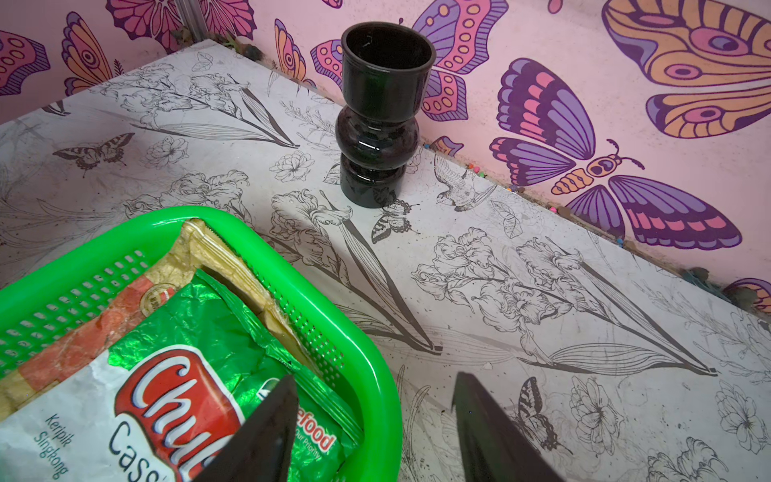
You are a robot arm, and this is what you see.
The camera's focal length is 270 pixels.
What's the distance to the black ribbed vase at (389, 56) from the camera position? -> roughly 11.9 inches
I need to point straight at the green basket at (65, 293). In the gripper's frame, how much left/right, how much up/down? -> left by 8.8 inches; down by 1.2 inches
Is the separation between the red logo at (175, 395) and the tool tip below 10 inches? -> yes
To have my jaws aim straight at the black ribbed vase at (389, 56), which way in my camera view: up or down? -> up
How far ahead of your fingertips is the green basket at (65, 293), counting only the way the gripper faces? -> roughly 3.5 inches
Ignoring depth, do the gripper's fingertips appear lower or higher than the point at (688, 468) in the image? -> higher
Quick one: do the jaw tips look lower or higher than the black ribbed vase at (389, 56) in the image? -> lower
